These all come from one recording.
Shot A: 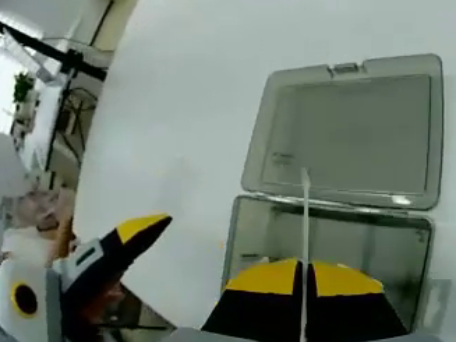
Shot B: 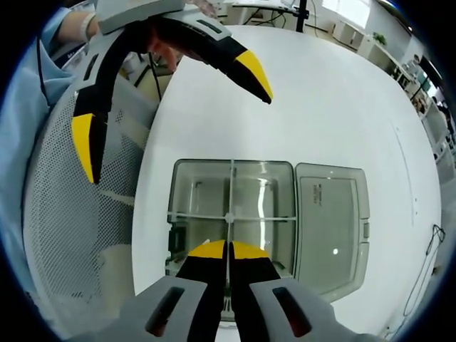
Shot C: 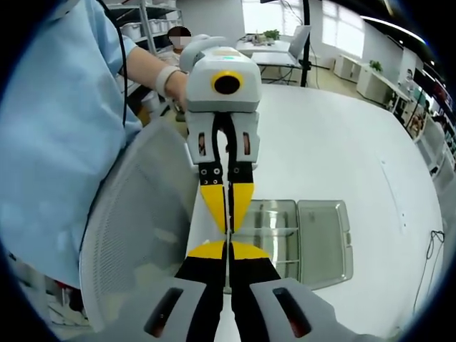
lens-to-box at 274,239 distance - 248 mm.
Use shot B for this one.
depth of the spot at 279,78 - 238 mm.
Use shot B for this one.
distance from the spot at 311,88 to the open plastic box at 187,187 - 284 mm.
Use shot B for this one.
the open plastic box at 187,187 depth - 179 mm.
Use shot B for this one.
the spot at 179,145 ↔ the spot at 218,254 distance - 160 mm.
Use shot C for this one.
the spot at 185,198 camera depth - 340 mm.
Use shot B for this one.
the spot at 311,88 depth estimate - 228 mm.
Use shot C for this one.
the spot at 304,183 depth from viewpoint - 309 mm.
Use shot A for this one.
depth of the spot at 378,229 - 205 mm.
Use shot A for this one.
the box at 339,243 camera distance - 226 mm.
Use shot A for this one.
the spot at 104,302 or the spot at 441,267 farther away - The spot at 104,302.
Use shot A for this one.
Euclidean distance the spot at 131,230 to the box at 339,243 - 171 mm.
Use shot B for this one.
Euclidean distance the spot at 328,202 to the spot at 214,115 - 194 mm.
